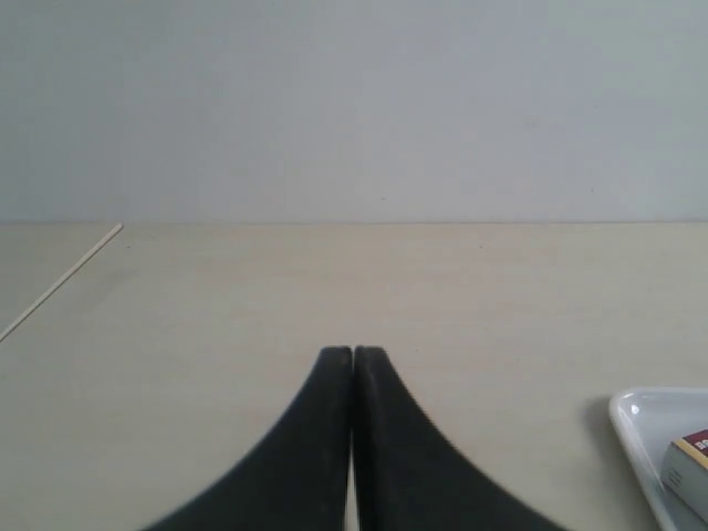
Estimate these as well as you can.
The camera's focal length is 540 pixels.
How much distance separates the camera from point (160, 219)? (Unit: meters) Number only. 0.715
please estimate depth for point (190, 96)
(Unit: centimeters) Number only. 62.6
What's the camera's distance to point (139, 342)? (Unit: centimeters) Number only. 48.2
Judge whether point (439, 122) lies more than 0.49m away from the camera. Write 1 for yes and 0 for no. 1
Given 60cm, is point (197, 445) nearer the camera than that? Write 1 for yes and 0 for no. 1
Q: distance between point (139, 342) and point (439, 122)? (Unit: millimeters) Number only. 389
